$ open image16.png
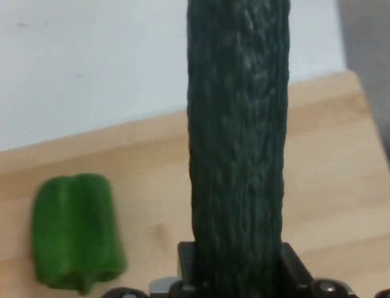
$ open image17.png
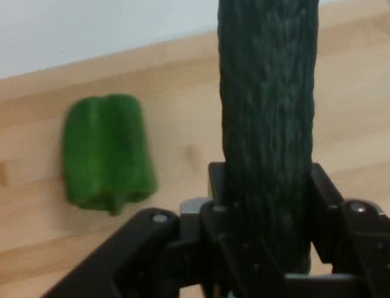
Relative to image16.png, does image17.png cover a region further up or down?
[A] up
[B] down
[B] down
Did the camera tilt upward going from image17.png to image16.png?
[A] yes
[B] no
[A] yes
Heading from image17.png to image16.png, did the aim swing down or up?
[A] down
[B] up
[B] up
